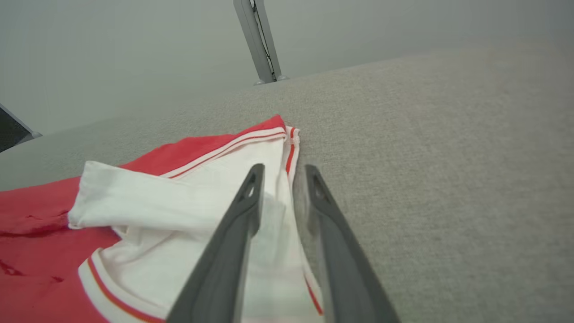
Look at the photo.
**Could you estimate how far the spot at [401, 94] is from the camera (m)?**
0.210

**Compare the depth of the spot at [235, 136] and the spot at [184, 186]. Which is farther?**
spot at [235, 136]

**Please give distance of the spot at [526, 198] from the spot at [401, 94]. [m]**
0.128

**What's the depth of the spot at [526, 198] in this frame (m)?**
0.117

